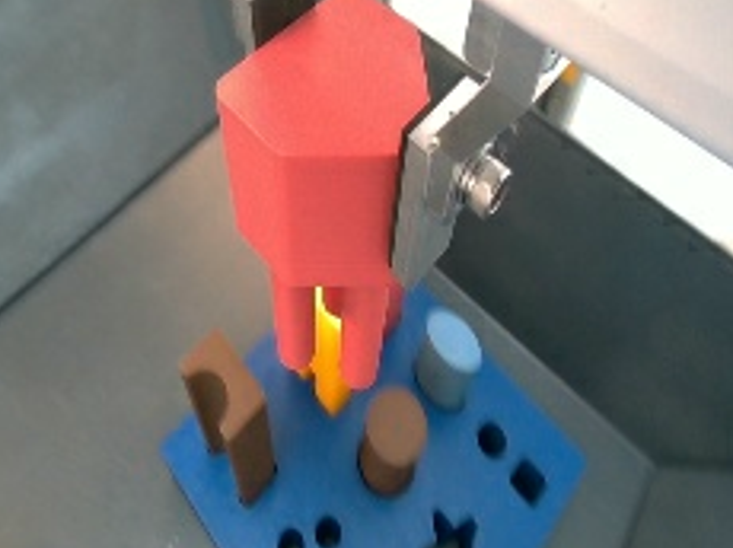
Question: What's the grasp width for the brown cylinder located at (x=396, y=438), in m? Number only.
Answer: 0.037

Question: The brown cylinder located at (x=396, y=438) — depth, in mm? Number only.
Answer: 324

